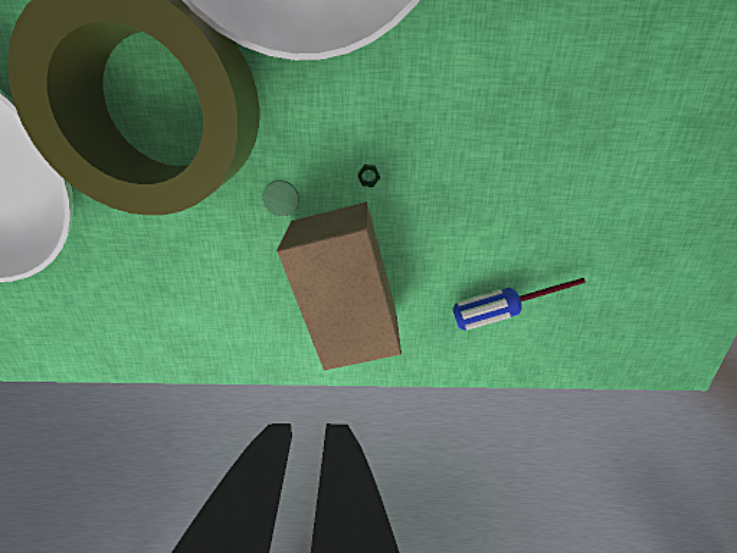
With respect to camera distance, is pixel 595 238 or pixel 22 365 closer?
pixel 595 238

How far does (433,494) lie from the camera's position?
1457 mm

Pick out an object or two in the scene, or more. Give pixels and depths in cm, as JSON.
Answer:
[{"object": "nut", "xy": [369, 183], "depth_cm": 26.6}, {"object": "box", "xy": [341, 285], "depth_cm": 24.6}, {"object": "coin", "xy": [281, 198], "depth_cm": 27.4}, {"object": "screwdriver", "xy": [498, 306], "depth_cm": 29.1}]

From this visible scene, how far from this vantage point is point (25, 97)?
0.203 m

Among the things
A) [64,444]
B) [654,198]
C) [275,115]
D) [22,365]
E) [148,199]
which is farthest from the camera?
[64,444]

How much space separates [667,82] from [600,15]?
60 millimetres

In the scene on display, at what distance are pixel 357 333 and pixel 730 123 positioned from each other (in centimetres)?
27.0

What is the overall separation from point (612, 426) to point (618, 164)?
1335 mm

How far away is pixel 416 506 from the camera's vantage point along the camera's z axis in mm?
1485

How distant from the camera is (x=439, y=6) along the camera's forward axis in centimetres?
22.7

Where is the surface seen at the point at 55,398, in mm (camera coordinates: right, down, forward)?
(-954, 371, 1242)

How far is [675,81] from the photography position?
9.64 inches

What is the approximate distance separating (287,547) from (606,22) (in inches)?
74.01

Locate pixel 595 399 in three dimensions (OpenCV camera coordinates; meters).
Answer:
(0.699, 0.380, 1.256)

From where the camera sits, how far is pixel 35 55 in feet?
0.639

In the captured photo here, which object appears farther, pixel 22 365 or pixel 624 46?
pixel 22 365

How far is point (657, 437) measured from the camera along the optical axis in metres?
1.332

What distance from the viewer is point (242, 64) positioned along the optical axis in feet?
0.754
